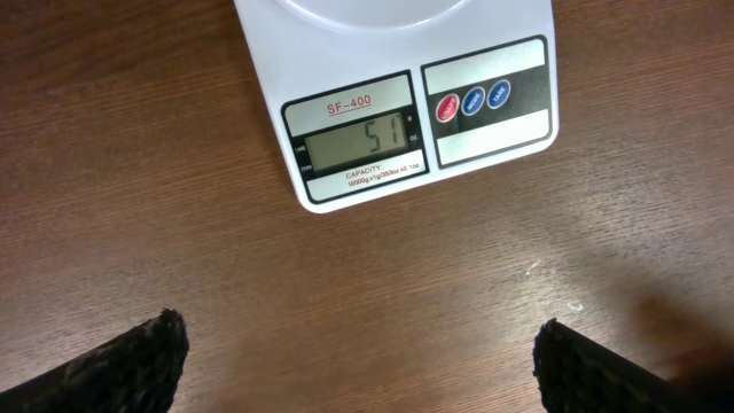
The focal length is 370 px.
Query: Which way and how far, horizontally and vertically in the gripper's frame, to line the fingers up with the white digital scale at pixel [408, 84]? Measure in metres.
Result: 0.021 to the right / 0.045 up
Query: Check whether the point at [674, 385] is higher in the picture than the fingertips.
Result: no
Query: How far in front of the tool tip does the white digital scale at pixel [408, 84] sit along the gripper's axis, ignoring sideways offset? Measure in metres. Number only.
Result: 0.128
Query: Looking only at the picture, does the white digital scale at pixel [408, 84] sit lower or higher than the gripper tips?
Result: higher
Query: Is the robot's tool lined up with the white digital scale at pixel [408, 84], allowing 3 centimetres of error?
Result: no
